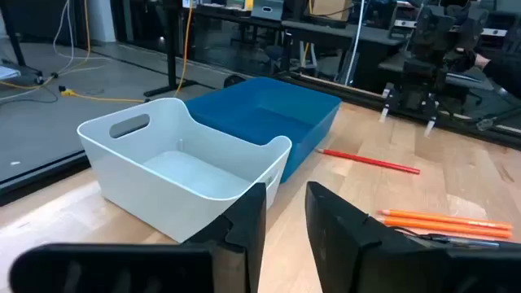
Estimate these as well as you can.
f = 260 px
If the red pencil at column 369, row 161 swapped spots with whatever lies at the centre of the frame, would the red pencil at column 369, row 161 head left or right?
left
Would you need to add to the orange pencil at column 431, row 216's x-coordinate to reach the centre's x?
no
